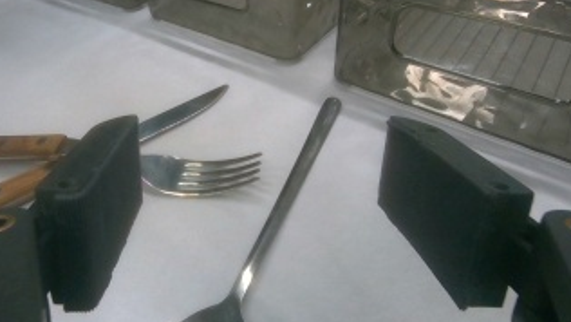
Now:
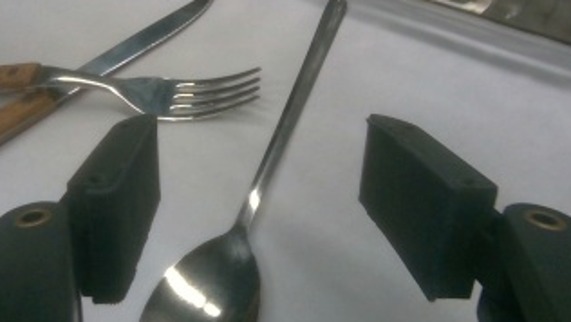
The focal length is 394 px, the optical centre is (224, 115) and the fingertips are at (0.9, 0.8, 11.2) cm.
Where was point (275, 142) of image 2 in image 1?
[271, 220]
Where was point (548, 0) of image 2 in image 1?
[516, 112]
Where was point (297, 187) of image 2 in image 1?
[289, 264]
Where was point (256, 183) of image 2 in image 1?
[251, 259]
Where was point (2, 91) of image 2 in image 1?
[29, 157]
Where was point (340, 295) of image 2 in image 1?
out of view
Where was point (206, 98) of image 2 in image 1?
[211, 178]
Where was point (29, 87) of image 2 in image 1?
[53, 156]
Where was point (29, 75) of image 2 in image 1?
[56, 144]
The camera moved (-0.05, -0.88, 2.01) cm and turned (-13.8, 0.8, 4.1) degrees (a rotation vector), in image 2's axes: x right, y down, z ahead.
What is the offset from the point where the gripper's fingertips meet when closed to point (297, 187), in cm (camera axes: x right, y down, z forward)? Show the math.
Match in image 1: (289, 264)
Lens distortion: small
With the camera's turn undone = (289, 264) rotated by (13.8, -0.8, -4.1) degrees = (286, 158)
Shift in y = 158 - 187 = -29 px
Pixels from centre = 158 - 115 = 43 px
Depth = (focal length * move down - pixels from centre * move ahead) / shift = (394 * (-0.88) - 43 * 2.01) / (-29) = (-346.72 - 86.43) / (-29) = -433.15 / (-29) = 14.9 cm
Right of the camera = (x - centre x) * depth / focal length = (297 - 224) * 14.9 / 394 = 2.8 cm
Down from the camera = (y - centre y) * depth / focal length = (187 - 115) * 14.9 / 394 = 2.7 cm
Offset = (right, down, depth) - fingertips = (2.8, 2.7, 14.9) - (0.9, 0.8, 11.2) = (1.9, 1.9, 3.7) cm
Is that point where the fingertips would close? no
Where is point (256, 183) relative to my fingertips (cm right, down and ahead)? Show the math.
Match in image 1: (251, 259)
Lens distortion: small
With the camera's turn undone = (251, 259) rotated by (13.8, -0.8, -4.1) degrees = (251, 156)
Shift in y = 156 - 183 = -27 px
Pixels from centre = 156 - 115 = 41 px
Depth = (focal length * move down - pixels from centre * move ahead) / shift = (394 * (-0.88) - 41 * 2.01) / (-27) = (-346.72 - 82.41) / (-27) = -429.13 / (-27) = 15.9 cm
Right of the camera = (x - centre x) * depth / focal length = (256 - 224) * 15.9 / 394 = 1.3 cm
Down from the camera = (y - centre y) * depth / focal length = (183 - 115) * 15.9 / 394 = 2.7 cm
Offset = (right, down, depth) - fingertips = (1.3, 2.7, 15.9) - (0.9, 0.8, 11.2) = (0.4, 1.9, 4.7) cm
Is that point where the fingertips would close? no
